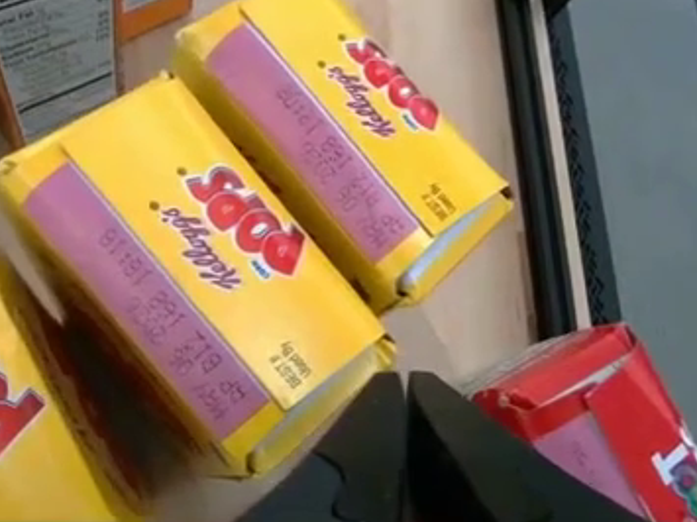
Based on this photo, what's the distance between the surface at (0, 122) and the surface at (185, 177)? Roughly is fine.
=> 14 centimetres
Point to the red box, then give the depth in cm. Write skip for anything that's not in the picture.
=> (613, 428), 12 centimetres
